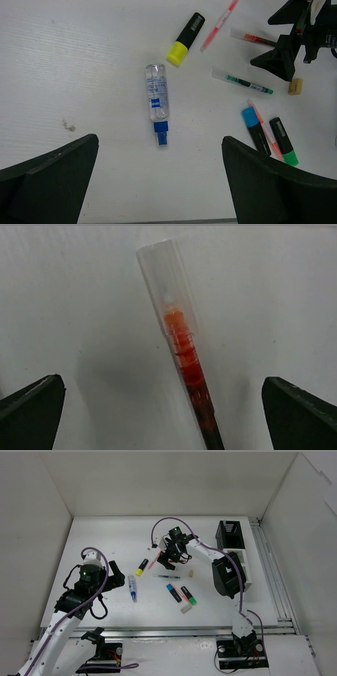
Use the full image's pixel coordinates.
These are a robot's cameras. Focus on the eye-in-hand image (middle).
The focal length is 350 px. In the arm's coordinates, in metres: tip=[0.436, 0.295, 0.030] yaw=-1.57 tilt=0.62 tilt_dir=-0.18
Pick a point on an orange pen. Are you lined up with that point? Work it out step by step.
Orange pen: at (193, 390)
Where the gripper would land, going straight down: (156, 368)
Gap right in the picture ~ 0.017 m
Gap up in the picture ~ -0.009 m
Picture right, in the arm's axes = (cos(yaw), sin(yaw)) = (cos(-1.57), sin(-1.57)) = (0.001, -1.000)
Picture up, in the arm's axes = (-sin(yaw), cos(yaw)) = (1.000, 0.001)
Move = gap right * picture right + gap up * picture up = 0.017 * (0.001, -1.000) + (-0.009) * (1.000, 0.001) = (-0.009, -0.017) m
Target = tip + move = (0.436, 0.295) + (-0.009, -0.017) = (0.427, 0.278) m
Length of the move = sqrt((-0.009)**2 + (-0.017)**2) = 0.019 m
Lined up (within 0.02 m)? 0.019 < 0.02, so yes
